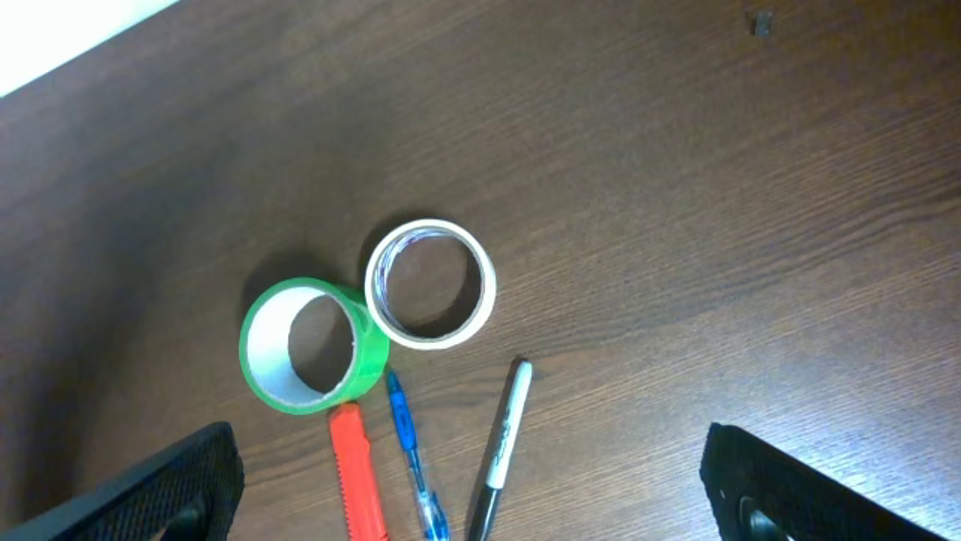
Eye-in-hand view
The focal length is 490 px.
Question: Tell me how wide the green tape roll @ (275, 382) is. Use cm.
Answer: Something like 9.1 centimeters.

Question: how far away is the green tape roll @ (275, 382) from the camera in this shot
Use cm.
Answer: It's 33.9 centimeters away.

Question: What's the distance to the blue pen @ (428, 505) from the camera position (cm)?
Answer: 33.7 centimeters from the camera.

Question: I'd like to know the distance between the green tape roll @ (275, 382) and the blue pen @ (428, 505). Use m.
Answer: Close to 0.137 meters.

